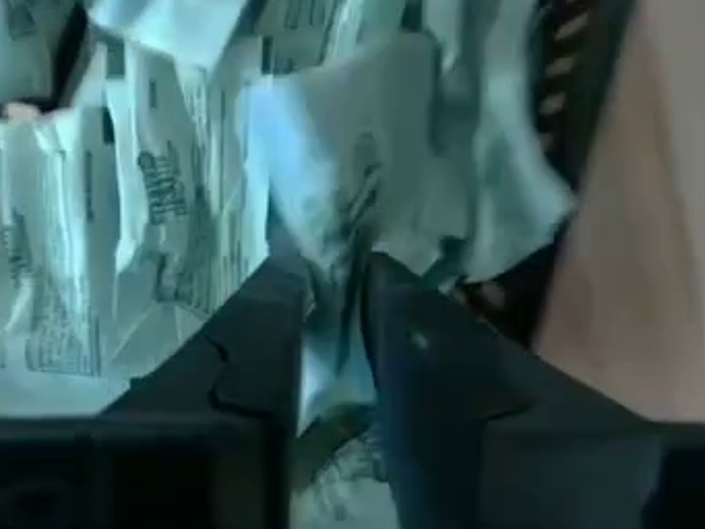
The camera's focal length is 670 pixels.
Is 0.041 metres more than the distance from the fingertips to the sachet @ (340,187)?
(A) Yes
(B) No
(A) Yes
